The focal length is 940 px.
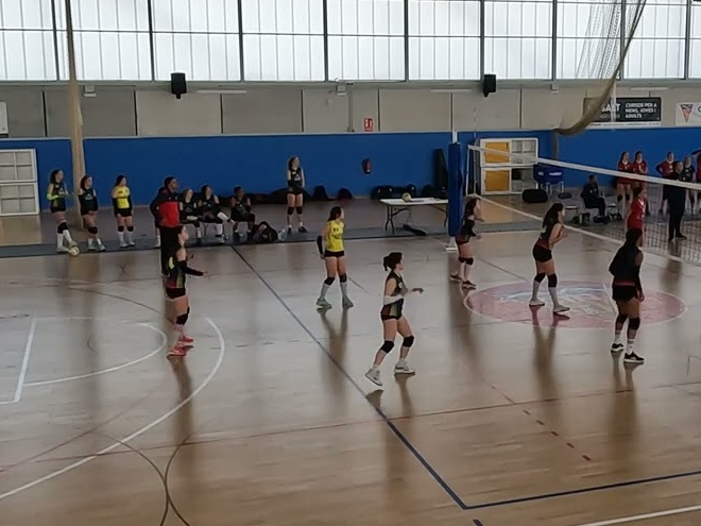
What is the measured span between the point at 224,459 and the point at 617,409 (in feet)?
14.1

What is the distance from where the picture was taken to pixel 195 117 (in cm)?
3024

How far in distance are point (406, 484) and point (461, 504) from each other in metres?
0.66

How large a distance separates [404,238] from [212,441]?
534 inches

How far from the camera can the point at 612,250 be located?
20.9 meters

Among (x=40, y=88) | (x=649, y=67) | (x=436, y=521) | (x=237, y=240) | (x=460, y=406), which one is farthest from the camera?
(x=649, y=67)

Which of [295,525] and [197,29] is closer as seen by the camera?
[295,525]

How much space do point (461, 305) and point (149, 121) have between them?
674 inches

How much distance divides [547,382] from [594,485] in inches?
122

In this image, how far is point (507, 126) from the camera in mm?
32826

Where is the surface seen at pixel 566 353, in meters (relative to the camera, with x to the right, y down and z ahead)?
(2.94, 1.23, 12.58)

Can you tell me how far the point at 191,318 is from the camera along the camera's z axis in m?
15.2

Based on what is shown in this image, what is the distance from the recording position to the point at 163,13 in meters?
30.1

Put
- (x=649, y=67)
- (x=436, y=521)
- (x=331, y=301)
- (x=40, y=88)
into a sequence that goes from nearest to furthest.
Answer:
1. (x=436, y=521)
2. (x=331, y=301)
3. (x=40, y=88)
4. (x=649, y=67)

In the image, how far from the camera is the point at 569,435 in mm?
9583

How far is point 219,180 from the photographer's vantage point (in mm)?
30781

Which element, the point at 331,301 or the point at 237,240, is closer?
the point at 331,301

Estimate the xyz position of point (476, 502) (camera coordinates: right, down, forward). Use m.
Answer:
(1.09, 2.07, 8.11)

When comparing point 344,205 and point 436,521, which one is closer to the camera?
point 436,521

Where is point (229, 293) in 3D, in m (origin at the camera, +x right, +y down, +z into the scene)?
(-2.10, 0.54, 16.97)

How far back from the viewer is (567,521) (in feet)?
25.1

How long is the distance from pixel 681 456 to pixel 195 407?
533 centimetres

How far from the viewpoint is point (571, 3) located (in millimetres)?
33539
